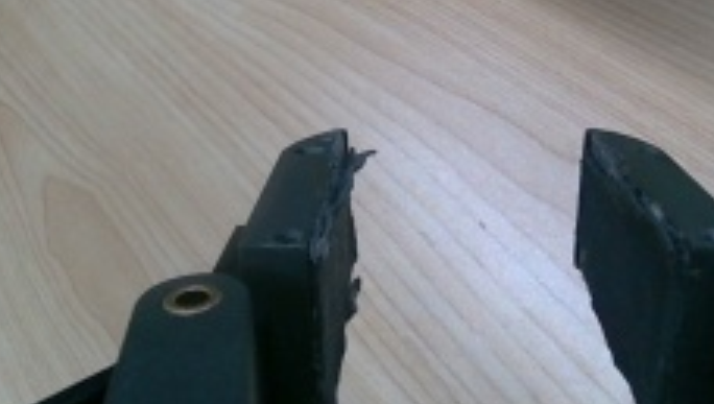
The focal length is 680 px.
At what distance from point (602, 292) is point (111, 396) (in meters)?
0.064

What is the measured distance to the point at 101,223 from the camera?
248 millimetres

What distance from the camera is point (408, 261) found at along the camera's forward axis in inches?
8.03

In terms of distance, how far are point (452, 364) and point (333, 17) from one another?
0.470 feet

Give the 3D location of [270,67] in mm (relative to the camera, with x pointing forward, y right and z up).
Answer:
(260, -32, 52)

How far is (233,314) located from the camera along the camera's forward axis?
0.231ft

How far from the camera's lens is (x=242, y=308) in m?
0.071

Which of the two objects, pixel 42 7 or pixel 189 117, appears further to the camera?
pixel 42 7

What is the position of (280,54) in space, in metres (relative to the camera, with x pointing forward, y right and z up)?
(0.261, -0.029, 0.057)

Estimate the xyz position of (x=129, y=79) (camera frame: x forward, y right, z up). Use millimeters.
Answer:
(281, -91, 50)

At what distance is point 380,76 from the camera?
241 millimetres

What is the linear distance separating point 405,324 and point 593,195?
10.8 centimetres

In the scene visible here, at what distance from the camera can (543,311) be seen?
184mm

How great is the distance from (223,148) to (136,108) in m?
0.049

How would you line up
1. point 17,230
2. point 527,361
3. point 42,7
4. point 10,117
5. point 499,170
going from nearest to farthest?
point 527,361 → point 499,170 → point 17,230 → point 10,117 → point 42,7

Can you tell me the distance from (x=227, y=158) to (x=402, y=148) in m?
0.064

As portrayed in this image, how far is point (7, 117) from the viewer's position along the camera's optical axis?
0.960ft

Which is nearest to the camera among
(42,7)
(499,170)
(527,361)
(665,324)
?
(665,324)

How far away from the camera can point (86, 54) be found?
0.975ft

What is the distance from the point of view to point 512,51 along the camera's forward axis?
0.228 metres

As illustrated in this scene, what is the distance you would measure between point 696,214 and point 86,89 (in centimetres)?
26.3

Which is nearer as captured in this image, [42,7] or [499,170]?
[499,170]

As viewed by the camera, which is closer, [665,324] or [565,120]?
[665,324]
